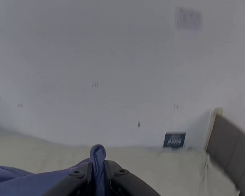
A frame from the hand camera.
depth check: the point at [140, 131] vs the cream-covered bed at pixel [164, 176], which is farther
The point at [140, 131].
Guess how far the point at [28, 118] is from the lens. Report lengths in cm. Round it.
116 centimetres.
Which is the far one, the point at [179, 26] or the point at [124, 139]?
The point at [124, 139].
For the log: distance between the cream-covered bed at pixel [164, 176] and the point at [143, 110] in cm? Round it.
50 centimetres.
